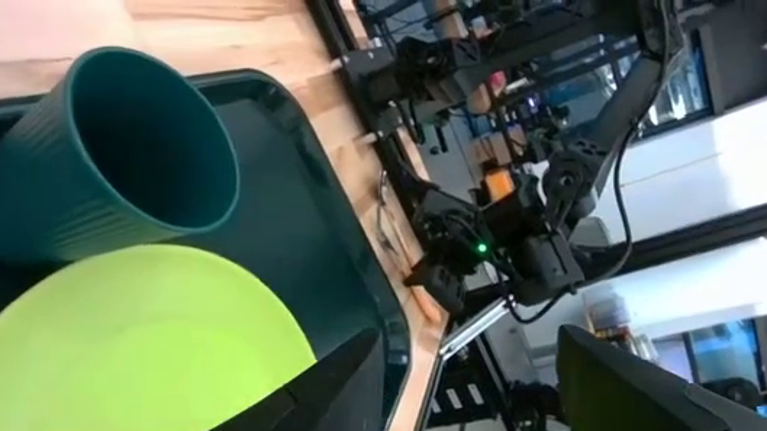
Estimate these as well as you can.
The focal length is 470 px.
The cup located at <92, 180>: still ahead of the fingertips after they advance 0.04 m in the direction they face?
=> Yep
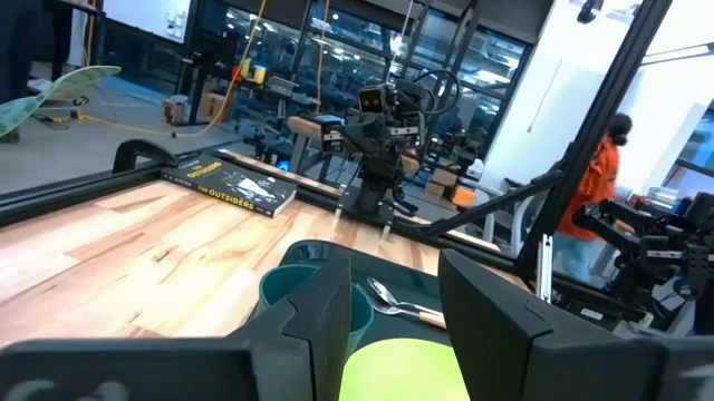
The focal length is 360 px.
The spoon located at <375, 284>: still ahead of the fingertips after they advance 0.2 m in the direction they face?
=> Yep
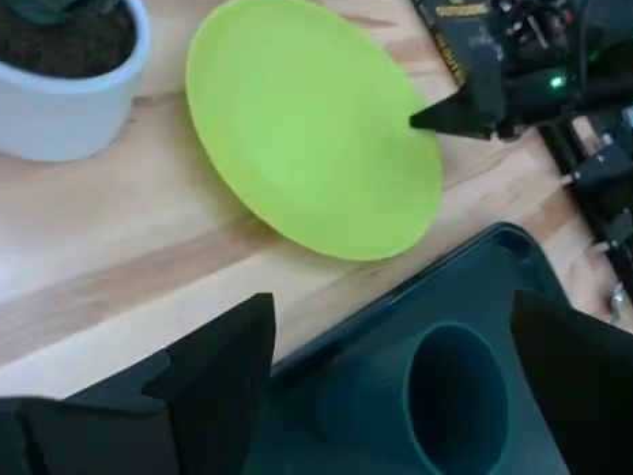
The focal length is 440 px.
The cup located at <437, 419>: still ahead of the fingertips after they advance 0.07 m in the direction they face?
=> Yep
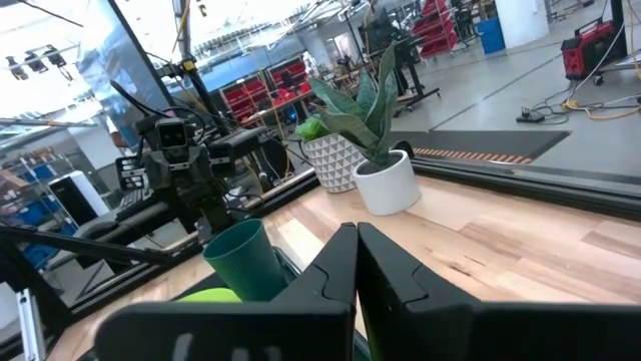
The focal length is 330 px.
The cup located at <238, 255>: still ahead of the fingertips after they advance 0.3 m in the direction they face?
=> Nope
